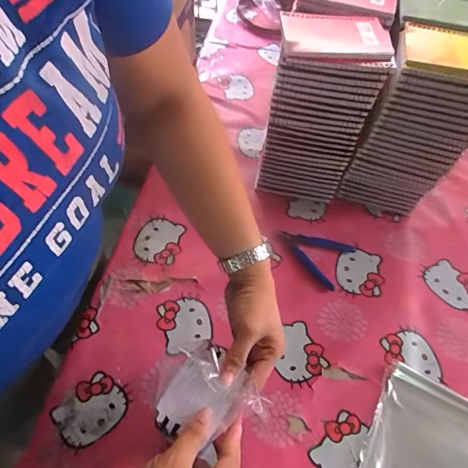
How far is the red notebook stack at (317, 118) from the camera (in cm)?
60.8
